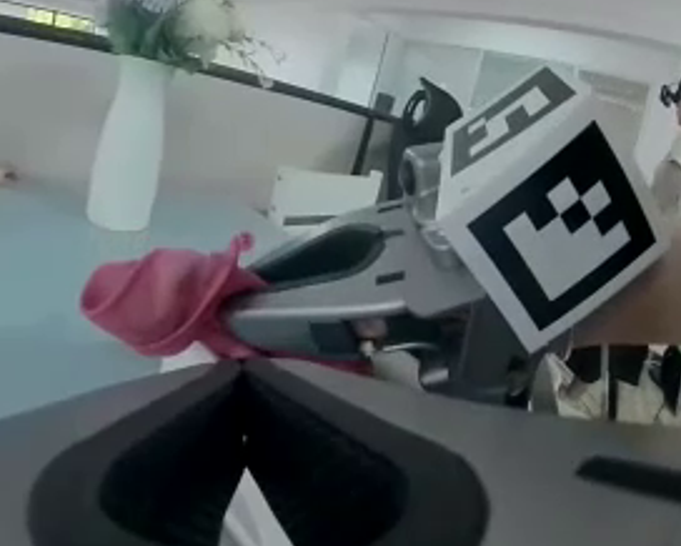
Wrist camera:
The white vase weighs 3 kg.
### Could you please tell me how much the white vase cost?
I'm sorry, but the photo can't show the vase's price.

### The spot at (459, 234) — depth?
122 millimeters

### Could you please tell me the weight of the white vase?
3 kg.

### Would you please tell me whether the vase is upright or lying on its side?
It is upright.

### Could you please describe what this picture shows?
A gripper holds a crumpled pinkish-red cloth over a light blue table, with a black-and-white marker cube attached to it, a white vase of flowers in the background, and another gripper's dark jaws in the foreground.

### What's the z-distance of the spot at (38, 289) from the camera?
290 millimeters

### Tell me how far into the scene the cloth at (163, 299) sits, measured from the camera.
162 millimeters

